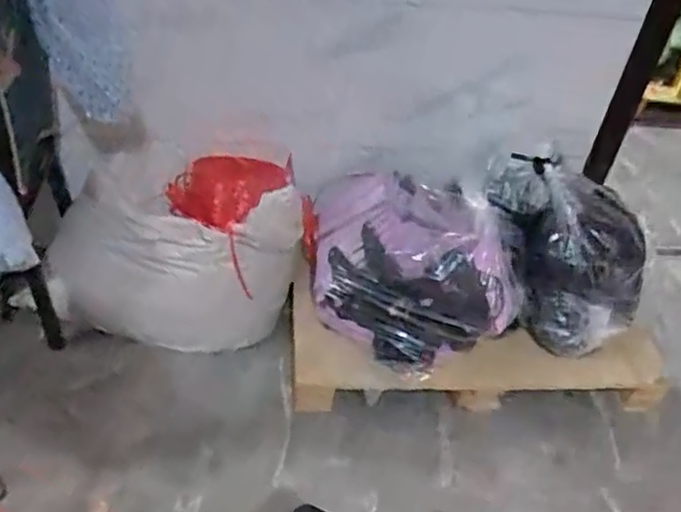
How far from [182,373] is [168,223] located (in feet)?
1.25

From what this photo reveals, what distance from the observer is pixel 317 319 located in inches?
62.80

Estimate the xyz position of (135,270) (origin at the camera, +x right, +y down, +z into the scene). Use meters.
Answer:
(-0.509, 0.037, 1.584)

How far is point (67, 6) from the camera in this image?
1215 millimetres

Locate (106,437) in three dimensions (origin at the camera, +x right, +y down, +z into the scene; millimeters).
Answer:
(-554, 429, 1514)

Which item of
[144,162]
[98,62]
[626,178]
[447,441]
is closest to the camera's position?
[98,62]

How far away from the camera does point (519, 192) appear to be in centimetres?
152.9

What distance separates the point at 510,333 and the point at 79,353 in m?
1.08

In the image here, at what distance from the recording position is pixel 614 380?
152.3 cm

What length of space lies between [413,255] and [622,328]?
1.874 ft

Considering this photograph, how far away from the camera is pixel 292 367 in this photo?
1.59 metres

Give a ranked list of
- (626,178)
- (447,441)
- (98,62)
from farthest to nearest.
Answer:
(626,178), (447,441), (98,62)

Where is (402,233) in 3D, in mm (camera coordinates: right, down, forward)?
(142, -50, 1454)

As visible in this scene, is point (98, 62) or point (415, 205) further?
point (415, 205)

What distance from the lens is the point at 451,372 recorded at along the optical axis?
59.95 inches

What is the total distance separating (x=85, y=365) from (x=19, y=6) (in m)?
0.82

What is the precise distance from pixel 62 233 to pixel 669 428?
166.2 centimetres

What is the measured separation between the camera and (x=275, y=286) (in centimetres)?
159.9

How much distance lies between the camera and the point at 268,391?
5.207 ft

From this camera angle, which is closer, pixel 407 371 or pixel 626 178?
pixel 407 371

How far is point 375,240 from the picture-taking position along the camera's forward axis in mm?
1428

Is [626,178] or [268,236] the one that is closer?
[268,236]

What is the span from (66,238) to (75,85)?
0.47 m
